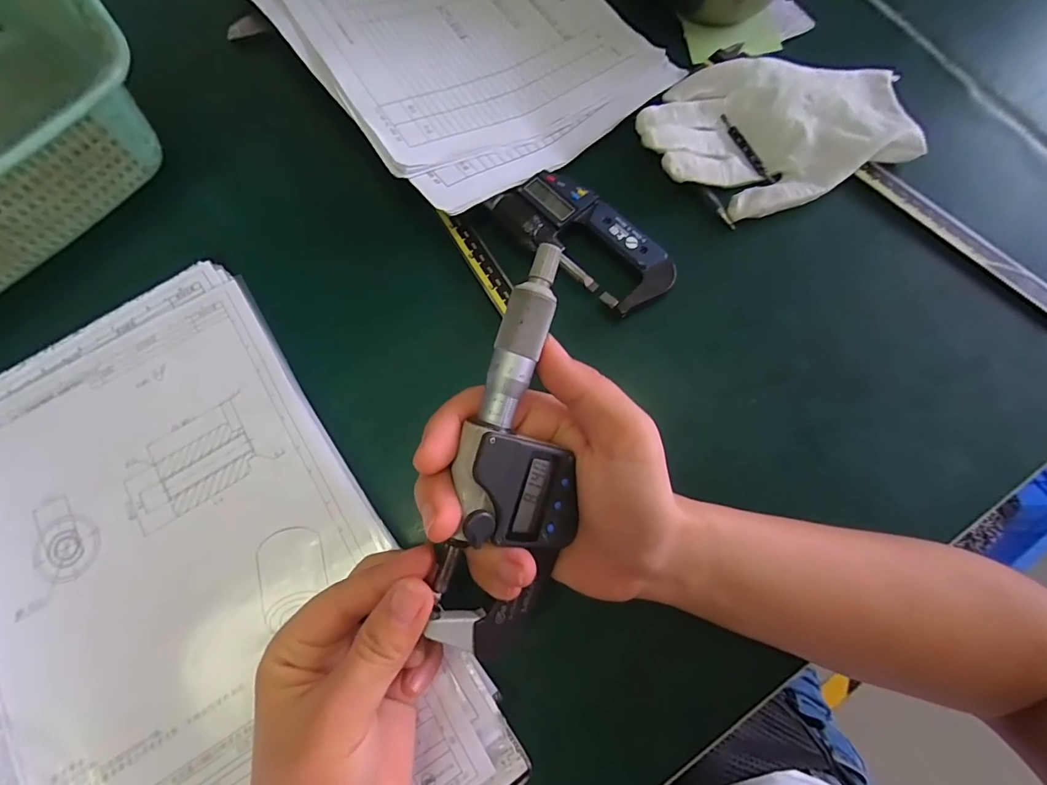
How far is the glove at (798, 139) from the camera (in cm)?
30.0
